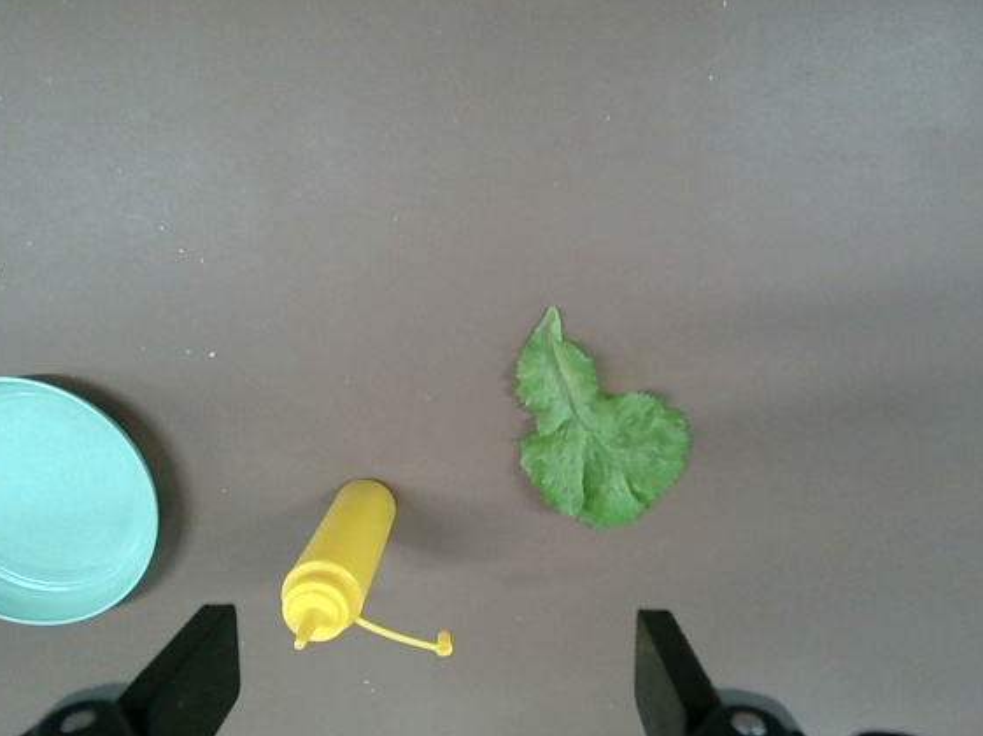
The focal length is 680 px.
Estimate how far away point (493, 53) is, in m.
0.451
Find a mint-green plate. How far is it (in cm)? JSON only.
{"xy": [30, 498], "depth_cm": 52.1}
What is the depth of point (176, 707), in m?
0.120
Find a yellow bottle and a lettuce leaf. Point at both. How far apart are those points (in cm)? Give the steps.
Yellow bottle: pixel (333, 561), depth ≈ 39.6 cm
Lettuce leaf: pixel (598, 430), depth ≈ 49.8 cm
Gap across the image ≈ 18.4 cm
Depth gap = 49.8 − 39.6 = 10.2 cm
Total distance = √(gap across the image² + depth gap²) = √(18.4² + 10.2²) = 21.0 cm
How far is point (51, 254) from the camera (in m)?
0.483
